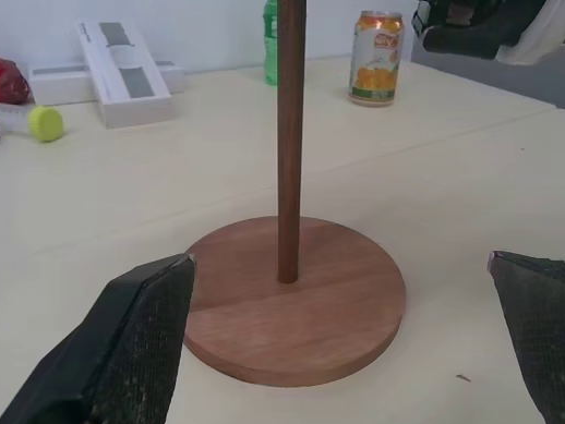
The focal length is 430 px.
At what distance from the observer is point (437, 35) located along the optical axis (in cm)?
16.9

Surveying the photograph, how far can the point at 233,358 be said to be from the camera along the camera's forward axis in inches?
7.86

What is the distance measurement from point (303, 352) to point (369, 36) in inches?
18.15

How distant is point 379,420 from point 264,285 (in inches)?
3.73

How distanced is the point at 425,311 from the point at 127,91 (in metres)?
0.40

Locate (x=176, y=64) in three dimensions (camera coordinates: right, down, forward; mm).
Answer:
(-148, -206, 622)

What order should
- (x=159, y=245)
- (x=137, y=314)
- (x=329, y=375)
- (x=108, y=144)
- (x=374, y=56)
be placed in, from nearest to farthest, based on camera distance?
(x=137, y=314) → (x=329, y=375) → (x=159, y=245) → (x=108, y=144) → (x=374, y=56)

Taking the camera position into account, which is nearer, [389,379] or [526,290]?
[526,290]

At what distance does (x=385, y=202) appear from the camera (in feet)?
1.17

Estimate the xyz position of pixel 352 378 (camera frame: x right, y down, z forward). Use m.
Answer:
(0.034, 0.080, 0.204)

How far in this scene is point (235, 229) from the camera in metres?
0.30

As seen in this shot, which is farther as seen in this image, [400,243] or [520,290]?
[400,243]

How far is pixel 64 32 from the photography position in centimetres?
59.8

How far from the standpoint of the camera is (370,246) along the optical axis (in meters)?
0.28

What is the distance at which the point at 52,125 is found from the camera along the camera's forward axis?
1.478 ft

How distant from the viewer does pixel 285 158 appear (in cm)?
21.5

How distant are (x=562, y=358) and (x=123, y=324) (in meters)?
0.07

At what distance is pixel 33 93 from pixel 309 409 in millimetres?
517

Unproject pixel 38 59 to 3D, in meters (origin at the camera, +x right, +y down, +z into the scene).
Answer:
(-0.319, -0.200, 0.591)

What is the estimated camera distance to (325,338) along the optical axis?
8.34 inches

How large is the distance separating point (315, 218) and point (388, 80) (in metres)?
0.34

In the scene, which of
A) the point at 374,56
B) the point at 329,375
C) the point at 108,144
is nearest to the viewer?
the point at 329,375

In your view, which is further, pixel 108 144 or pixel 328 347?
pixel 108 144
